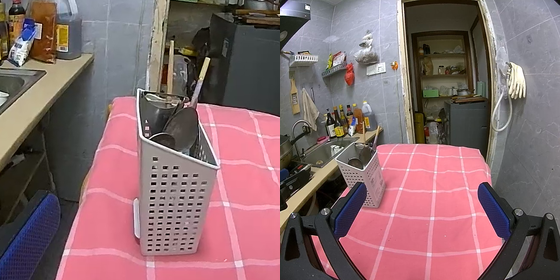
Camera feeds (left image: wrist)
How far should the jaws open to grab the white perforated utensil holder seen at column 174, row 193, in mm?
Around 72 mm, I'd say.
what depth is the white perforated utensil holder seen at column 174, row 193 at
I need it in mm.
I'd say 271 mm.
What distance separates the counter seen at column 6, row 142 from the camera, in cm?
Estimated at 46.3 cm.
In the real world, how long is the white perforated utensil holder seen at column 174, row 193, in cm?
Probably 19.2 cm.
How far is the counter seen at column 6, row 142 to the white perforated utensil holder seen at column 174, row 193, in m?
roughly 0.369 m
